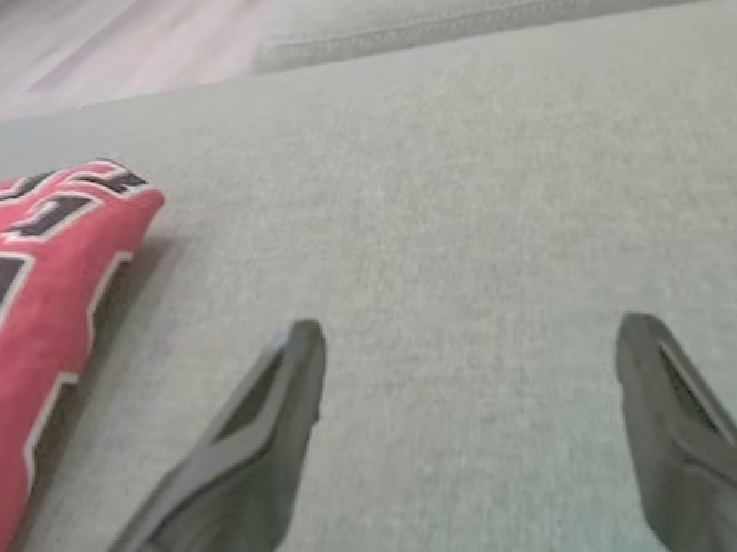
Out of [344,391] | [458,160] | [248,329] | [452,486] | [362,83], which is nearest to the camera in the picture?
[452,486]

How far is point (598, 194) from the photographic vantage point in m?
0.219

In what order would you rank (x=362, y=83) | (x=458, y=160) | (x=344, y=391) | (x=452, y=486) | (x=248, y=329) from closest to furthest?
(x=452, y=486) < (x=344, y=391) < (x=248, y=329) < (x=458, y=160) < (x=362, y=83)

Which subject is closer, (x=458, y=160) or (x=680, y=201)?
(x=680, y=201)

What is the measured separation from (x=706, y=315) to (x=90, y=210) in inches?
7.21

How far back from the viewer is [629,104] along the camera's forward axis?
26.0 cm

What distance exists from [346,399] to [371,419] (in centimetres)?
1.0

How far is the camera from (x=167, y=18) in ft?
6.607

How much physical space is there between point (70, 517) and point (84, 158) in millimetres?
212

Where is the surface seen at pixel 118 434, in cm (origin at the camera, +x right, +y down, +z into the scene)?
(-6.5, 4.2, 20.0)

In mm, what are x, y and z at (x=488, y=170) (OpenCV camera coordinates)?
(41, -36, 246)

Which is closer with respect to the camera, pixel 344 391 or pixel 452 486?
pixel 452 486

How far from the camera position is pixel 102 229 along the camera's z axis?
0.770 feet

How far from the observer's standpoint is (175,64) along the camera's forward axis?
5.541 feet

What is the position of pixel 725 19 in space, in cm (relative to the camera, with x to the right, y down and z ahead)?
(15.9, -11.5, 30.8)

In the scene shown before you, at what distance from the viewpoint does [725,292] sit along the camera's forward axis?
17.5cm

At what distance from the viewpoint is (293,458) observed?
0.300 ft

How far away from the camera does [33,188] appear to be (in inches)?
9.86

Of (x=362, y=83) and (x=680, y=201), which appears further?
(x=362, y=83)

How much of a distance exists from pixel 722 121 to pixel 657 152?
0.092 feet

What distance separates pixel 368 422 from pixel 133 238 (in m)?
0.112

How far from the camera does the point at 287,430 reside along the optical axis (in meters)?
0.091

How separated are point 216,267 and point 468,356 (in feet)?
0.325
